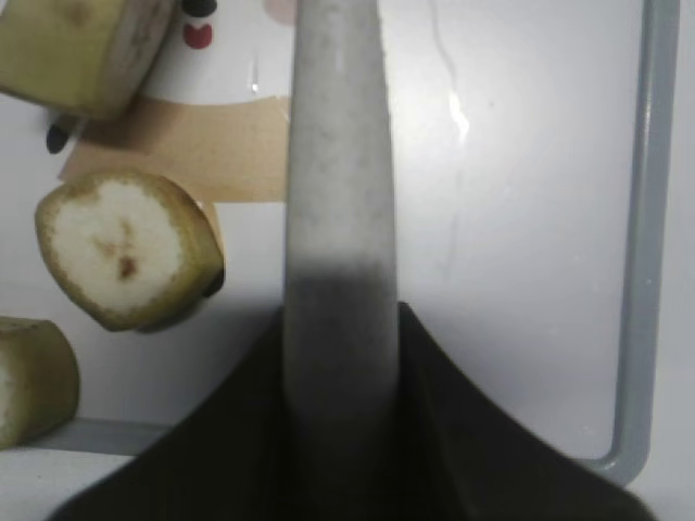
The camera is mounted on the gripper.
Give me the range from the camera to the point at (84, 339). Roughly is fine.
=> That's 127 millimetres.
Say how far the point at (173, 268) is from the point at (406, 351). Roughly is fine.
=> It comes to 52 millimetres.
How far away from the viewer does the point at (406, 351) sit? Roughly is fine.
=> Roughly 95 millimetres from the viewpoint.
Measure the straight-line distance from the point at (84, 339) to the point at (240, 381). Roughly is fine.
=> It comes to 62 millimetres.
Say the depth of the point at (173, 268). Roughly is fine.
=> The depth is 111 millimetres.
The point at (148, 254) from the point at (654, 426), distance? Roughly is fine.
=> It comes to 118 millimetres.
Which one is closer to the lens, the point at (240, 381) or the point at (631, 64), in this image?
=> The point at (240, 381) is nearer the lens.
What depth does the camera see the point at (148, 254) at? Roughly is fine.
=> Roughly 112 millimetres.
